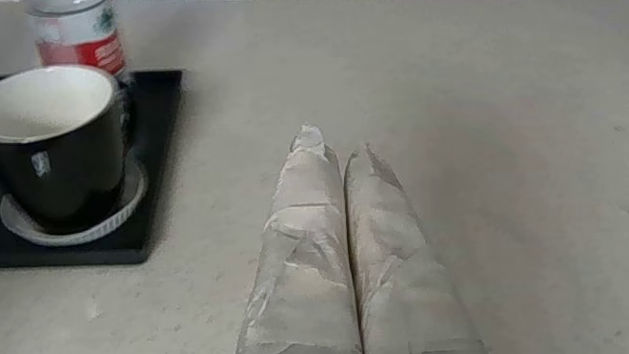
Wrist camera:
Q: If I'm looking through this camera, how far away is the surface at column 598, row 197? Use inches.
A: 18.4 inches.
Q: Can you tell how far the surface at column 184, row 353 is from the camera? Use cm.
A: 35.4 centimeters.
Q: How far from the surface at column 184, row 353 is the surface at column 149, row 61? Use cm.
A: 34.1 centimeters.
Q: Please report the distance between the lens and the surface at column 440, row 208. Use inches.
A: 17.7 inches.
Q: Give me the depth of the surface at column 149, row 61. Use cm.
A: 60.2 centimeters.
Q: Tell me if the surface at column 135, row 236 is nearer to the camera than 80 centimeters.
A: Yes.
